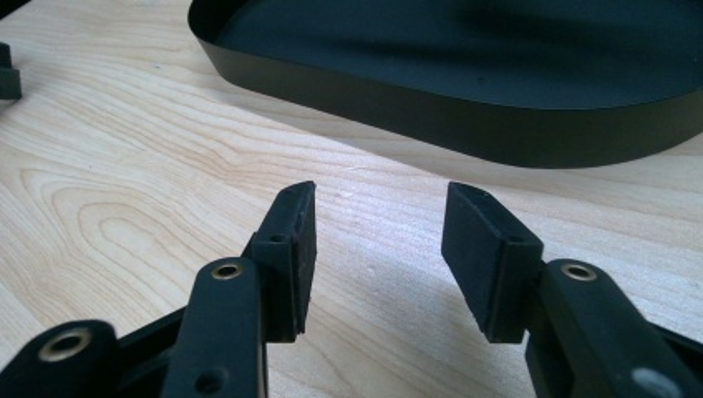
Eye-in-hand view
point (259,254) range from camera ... 7 cm
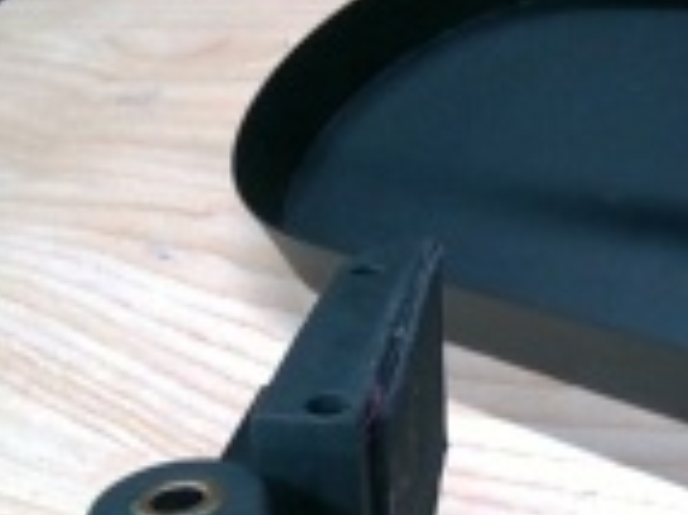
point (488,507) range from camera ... 23 cm
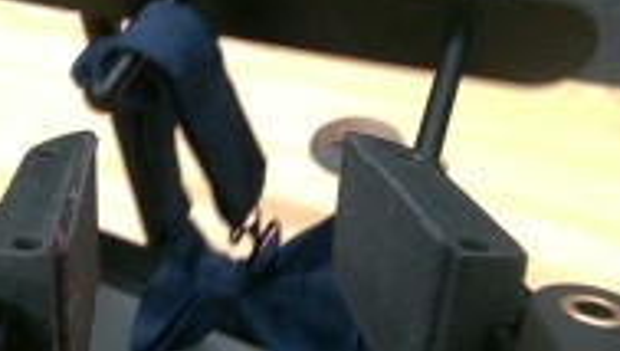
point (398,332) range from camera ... 9 cm
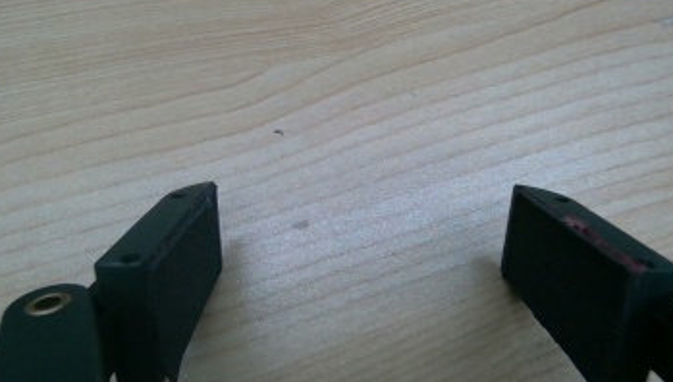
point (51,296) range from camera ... 6 cm
